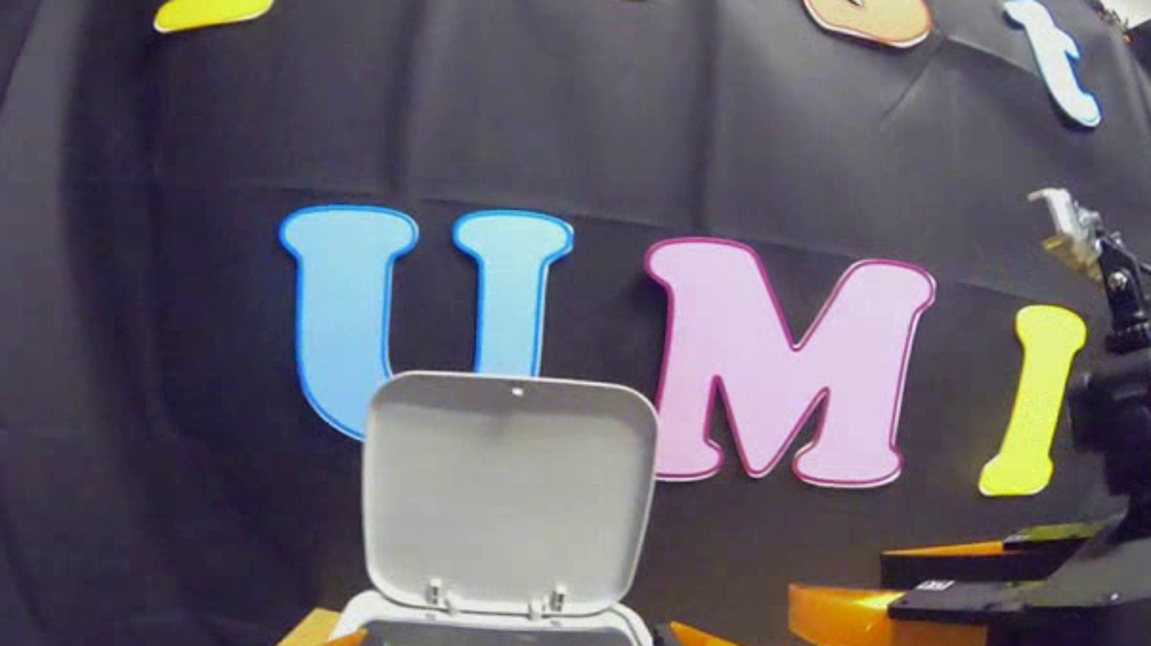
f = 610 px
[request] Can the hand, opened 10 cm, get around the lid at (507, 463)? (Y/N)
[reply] N
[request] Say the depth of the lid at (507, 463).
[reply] 39.5 cm from the camera.
